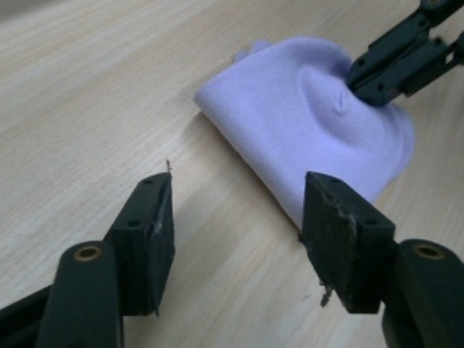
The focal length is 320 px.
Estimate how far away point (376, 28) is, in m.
0.220
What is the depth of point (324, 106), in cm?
14.5
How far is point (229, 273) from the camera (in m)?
0.126
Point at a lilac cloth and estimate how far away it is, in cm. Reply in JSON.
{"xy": [286, 112], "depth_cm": 14.0}
